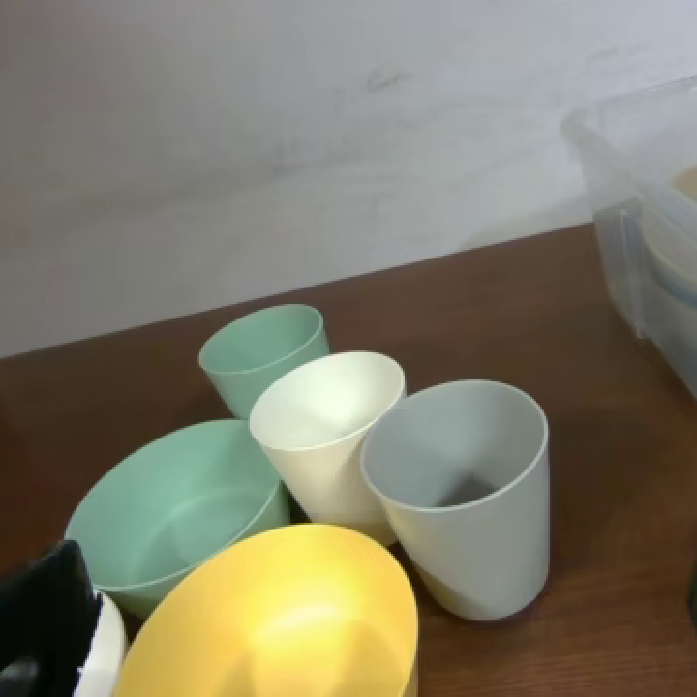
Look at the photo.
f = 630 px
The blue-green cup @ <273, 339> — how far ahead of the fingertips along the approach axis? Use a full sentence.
The gripper's remaining advance to be level with the blue-green cup @ <273, 339> is 30.0 cm.
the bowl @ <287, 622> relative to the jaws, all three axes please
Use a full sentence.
The hand-frame displacement from the fingertips to the bowl @ <287, 622> is 5.1 cm left, 16.9 cm down and 13.4 cm forward.
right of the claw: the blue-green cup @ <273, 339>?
no
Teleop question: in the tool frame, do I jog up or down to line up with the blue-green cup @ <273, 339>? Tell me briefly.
It's down.
